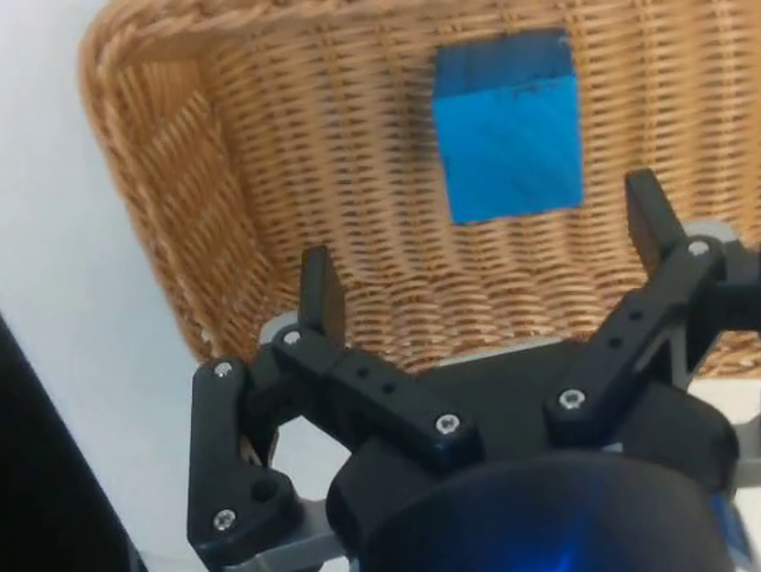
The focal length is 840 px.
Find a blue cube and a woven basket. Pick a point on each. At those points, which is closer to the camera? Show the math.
Blue cube: at (504, 97), depth: about 28.6 cm
Woven basket: at (264, 128), depth: about 36.1 cm
Depths: 28.6 < 36.1
Closer: blue cube
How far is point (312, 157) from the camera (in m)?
0.369
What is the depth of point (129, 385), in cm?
49.7
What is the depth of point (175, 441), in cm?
52.9
